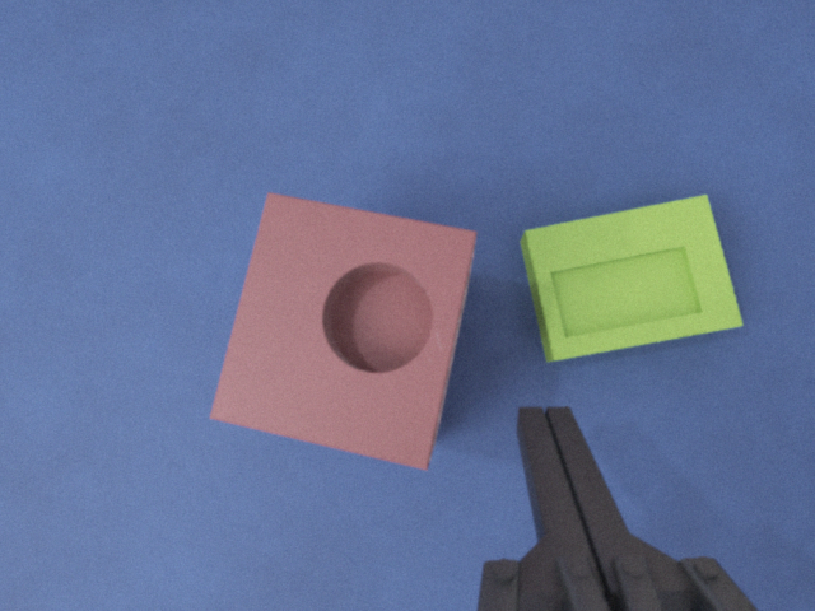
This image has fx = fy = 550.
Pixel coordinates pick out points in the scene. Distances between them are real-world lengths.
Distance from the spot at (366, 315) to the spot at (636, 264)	11 centimeters
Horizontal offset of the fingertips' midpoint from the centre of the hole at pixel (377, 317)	6 centimeters
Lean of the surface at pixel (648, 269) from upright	90°
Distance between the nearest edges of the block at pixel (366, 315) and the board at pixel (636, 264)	2 centimeters
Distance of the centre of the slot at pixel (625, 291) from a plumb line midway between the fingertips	6 centimeters
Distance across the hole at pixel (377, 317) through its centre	3 centimeters
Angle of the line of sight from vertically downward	9°
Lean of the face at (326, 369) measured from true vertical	90°
